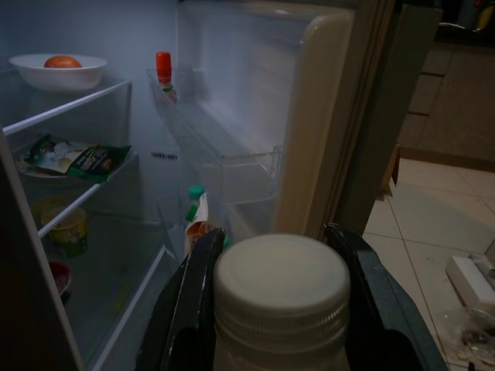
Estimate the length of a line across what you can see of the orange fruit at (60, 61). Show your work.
Physical size ~ 5.8 cm
Endpoints: (46, 61), (79, 61)
Apparent size = 79 - 46 = 33 px
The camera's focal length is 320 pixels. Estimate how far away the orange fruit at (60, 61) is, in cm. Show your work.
Distance = focal length * physical size / apparent size = 320 * 5.8 / 33 = 56.2 cm
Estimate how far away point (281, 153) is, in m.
0.319
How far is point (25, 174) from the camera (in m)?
0.630
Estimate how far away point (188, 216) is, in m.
0.547
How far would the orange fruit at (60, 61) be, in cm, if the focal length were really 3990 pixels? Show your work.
Distance = focal length * physical size / apparent size = 3990 * 5.8 / 33 = 701.3 cm
